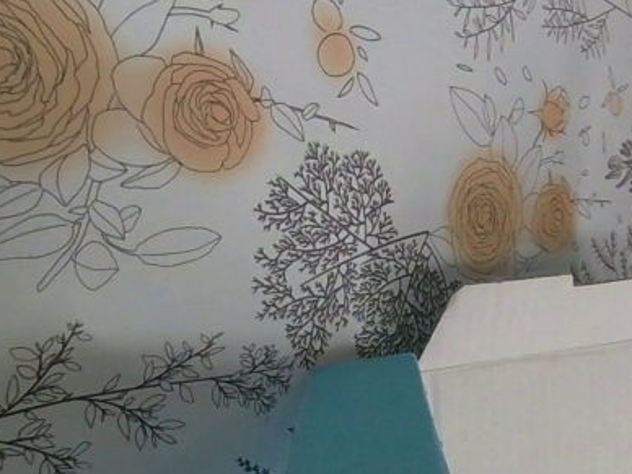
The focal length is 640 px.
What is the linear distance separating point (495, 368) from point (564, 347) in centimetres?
2.3

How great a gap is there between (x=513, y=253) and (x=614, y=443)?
0.072m

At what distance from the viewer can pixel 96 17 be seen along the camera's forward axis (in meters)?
0.134

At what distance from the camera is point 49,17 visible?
12.8cm

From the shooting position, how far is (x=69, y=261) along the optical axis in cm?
13.1

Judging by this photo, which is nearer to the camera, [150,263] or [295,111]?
[150,263]

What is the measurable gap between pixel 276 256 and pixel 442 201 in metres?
0.064

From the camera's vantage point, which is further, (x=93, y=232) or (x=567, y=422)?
(x=567, y=422)

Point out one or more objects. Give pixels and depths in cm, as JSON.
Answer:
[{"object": "white panel", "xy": [616, 385], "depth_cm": 19.2}]

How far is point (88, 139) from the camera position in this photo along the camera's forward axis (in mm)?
133

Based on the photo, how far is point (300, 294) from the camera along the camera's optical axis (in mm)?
166

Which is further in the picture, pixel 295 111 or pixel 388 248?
pixel 388 248

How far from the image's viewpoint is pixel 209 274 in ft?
0.491

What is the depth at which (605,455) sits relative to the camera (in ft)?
0.640

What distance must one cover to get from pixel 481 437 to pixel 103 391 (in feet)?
0.368

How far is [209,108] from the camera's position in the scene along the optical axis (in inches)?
5.87

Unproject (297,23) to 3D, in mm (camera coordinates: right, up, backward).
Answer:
(-4, 53, -163)

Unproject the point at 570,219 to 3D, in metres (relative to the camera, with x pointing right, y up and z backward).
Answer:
(0.100, 0.007, -0.244)
